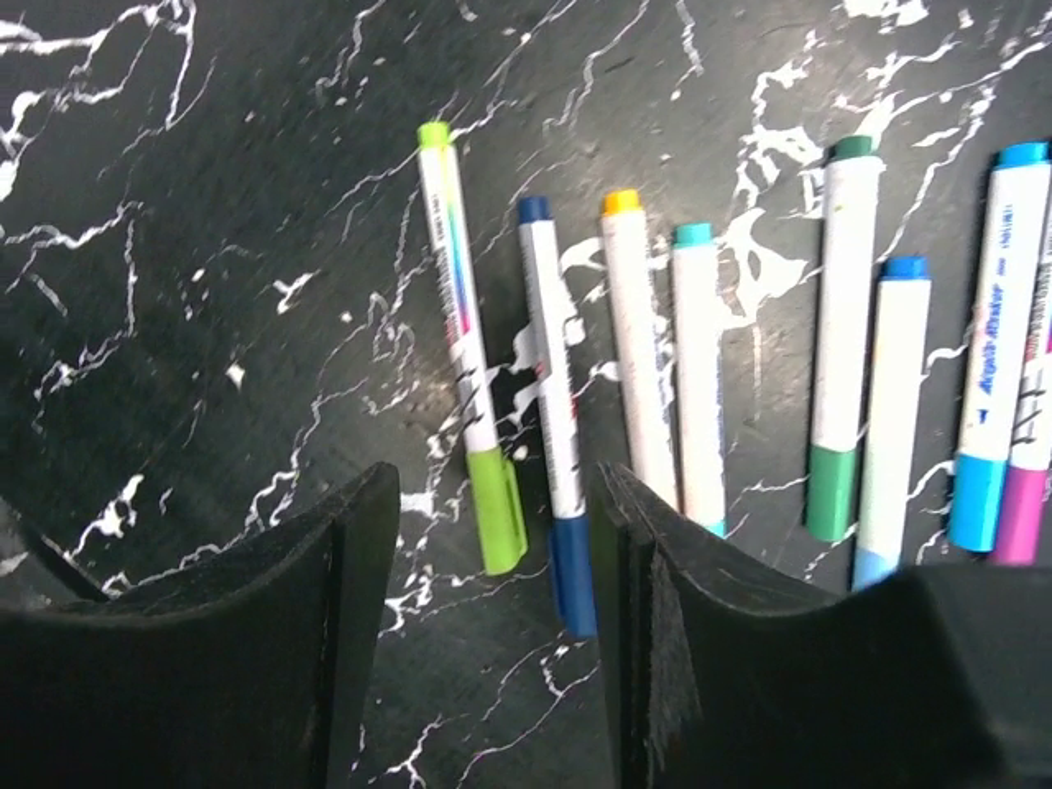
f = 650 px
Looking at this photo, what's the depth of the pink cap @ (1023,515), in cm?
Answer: Roughly 20 cm.
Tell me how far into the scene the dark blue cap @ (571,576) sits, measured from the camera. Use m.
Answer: Roughly 0.21 m.
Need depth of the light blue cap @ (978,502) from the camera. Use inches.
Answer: Roughly 8 in.
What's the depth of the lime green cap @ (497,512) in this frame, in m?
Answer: Roughly 0.21 m.
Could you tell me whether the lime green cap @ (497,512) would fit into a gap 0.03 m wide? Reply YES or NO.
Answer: YES.
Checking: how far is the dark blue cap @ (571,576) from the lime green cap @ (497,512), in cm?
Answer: Roughly 3 cm.
